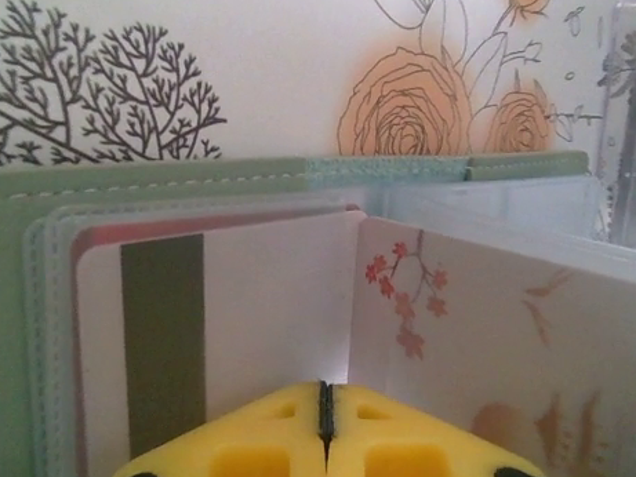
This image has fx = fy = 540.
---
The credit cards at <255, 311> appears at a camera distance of 3.5 inches.
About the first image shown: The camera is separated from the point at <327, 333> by 4.0 inches.
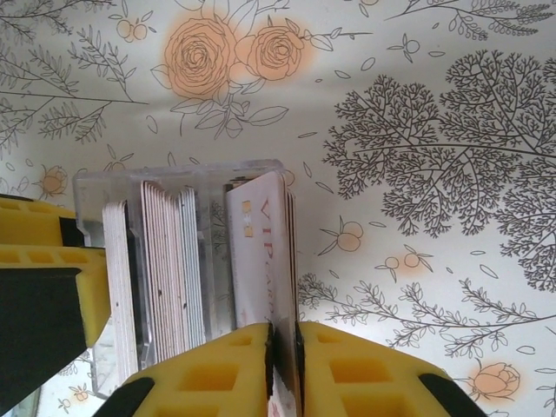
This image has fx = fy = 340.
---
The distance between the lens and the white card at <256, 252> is 3.9 inches.
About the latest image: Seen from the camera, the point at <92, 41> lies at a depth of 7.5 inches.
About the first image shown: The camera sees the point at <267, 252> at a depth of 3.5 inches.
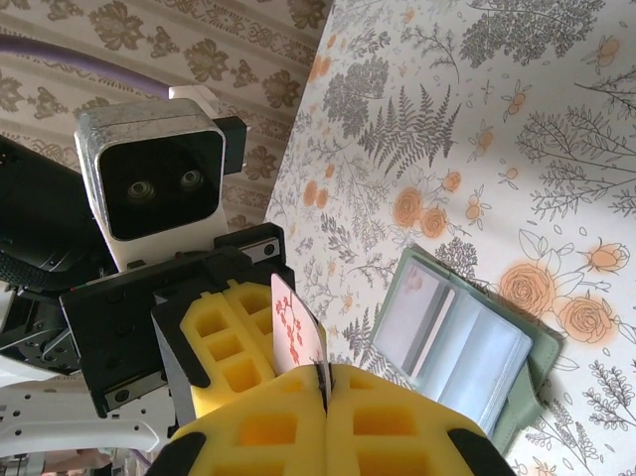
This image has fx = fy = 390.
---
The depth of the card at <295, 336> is 4.2 inches.
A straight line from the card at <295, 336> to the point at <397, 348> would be 10.4 inches long.
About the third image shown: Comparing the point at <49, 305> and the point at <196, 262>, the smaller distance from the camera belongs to the point at <196, 262>.
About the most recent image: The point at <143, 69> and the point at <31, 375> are 19.8 inches apart.
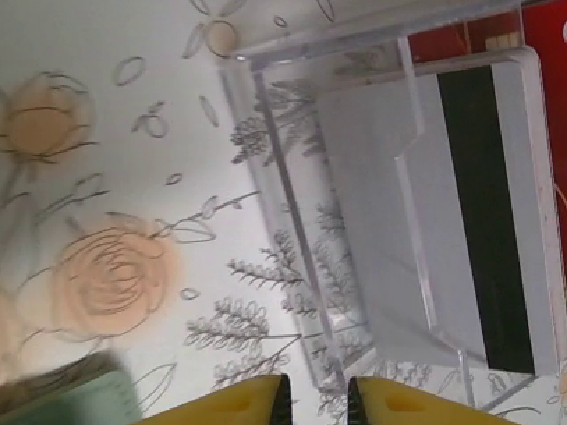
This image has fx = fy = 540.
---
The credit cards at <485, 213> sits 5.4 inches from the camera.
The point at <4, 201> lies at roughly 4.5 inches from the camera.
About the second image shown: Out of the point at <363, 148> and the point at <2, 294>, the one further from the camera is the point at <363, 148>.
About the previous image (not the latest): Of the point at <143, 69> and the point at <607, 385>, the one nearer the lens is the point at <607, 385>.
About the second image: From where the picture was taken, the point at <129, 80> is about 7.3 inches away.
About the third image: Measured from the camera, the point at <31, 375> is 10.5 inches away.
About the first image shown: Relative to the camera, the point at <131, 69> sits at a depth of 3.0 inches.
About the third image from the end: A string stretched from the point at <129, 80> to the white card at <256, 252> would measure 5.6 inches.
